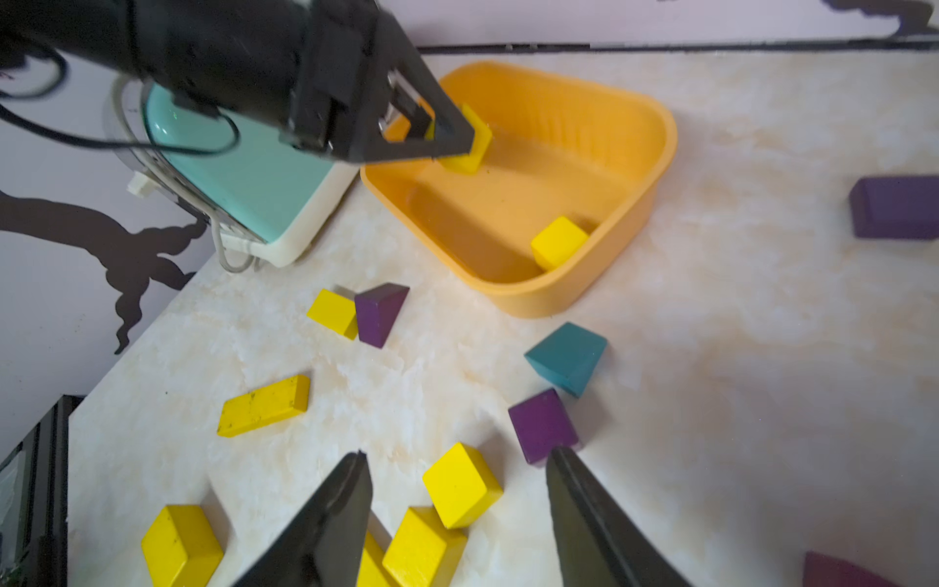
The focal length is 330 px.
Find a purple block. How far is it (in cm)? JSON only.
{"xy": [542, 425], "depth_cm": 18.1}
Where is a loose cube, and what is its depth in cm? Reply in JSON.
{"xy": [460, 486], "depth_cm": 18.3}
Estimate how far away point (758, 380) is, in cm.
17.6
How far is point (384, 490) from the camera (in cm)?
22.8
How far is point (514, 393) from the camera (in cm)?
22.4
